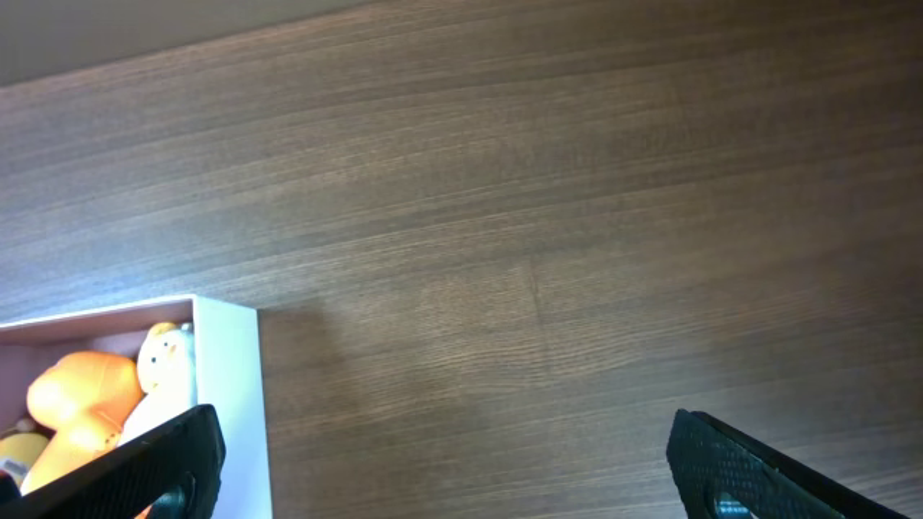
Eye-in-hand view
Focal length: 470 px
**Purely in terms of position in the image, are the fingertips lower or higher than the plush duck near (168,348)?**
Lower

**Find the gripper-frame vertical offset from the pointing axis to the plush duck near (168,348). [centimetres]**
Down 13.8 centimetres

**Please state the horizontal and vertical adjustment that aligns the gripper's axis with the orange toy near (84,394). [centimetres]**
Left 26.5 centimetres, down 15.3 centimetres

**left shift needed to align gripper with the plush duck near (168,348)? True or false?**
True

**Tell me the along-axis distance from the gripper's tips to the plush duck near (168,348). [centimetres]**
21.9 centimetres

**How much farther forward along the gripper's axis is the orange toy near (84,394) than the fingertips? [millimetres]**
184 millimetres

